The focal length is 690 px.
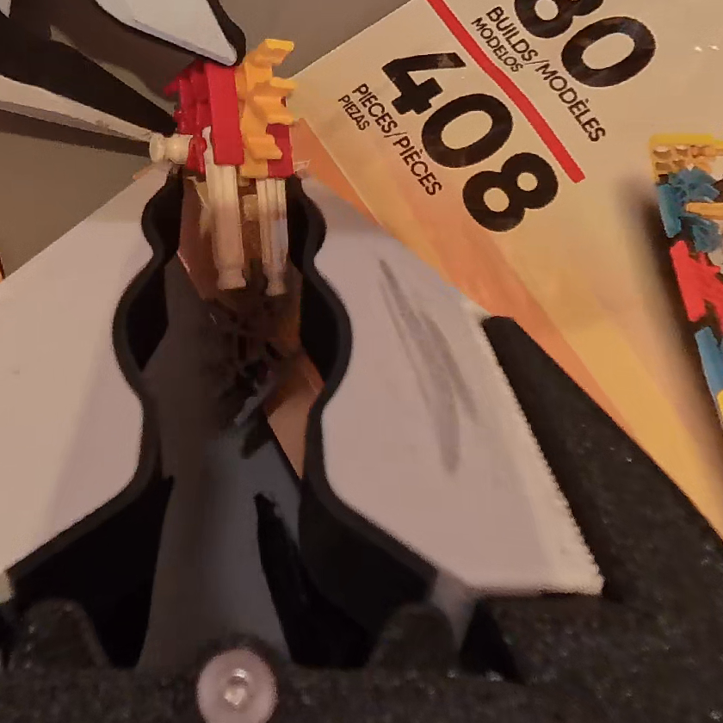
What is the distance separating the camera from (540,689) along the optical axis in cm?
6.4

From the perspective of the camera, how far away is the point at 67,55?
12.6 cm

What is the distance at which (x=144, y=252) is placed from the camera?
3.96 inches

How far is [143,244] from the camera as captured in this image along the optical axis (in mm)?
102

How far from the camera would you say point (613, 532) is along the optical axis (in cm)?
7.6

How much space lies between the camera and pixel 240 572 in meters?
0.156

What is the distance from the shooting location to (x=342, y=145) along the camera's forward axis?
0.152 meters

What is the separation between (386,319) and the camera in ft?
0.315

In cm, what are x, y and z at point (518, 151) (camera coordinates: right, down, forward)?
(3.2, -4.7, 15.1)

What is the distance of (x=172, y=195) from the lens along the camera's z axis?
119 millimetres
